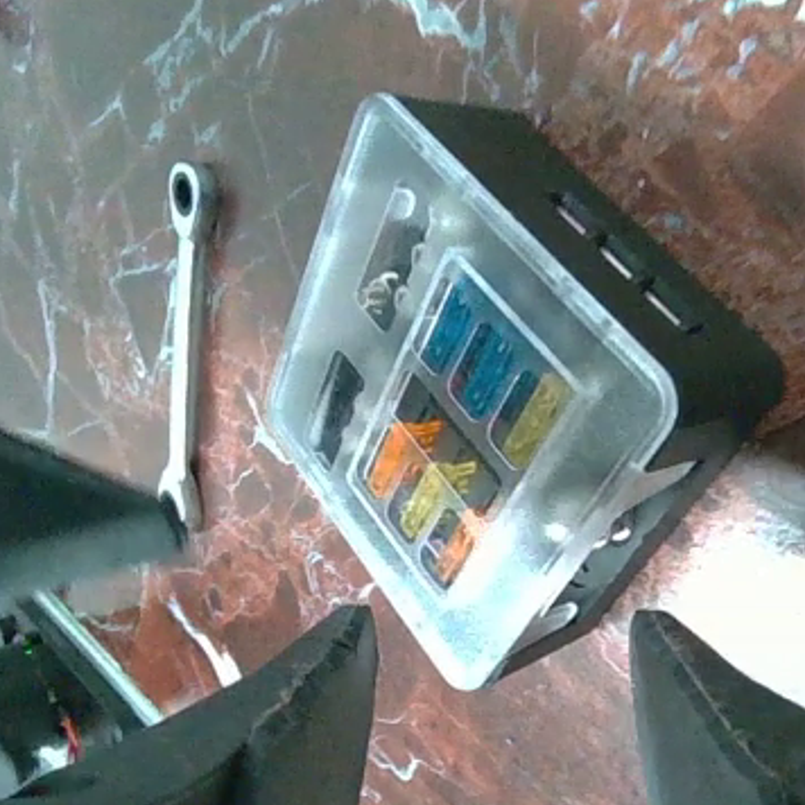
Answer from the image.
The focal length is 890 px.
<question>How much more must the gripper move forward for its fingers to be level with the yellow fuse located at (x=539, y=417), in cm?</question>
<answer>2.6 centimeters along the approach axis.</answer>
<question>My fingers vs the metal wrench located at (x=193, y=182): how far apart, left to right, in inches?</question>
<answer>I'd say 3.5 inches left.</answer>
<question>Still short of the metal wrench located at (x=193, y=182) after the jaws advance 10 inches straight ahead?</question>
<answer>nope</answer>
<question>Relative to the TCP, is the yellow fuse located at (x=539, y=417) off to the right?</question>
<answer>yep</answer>
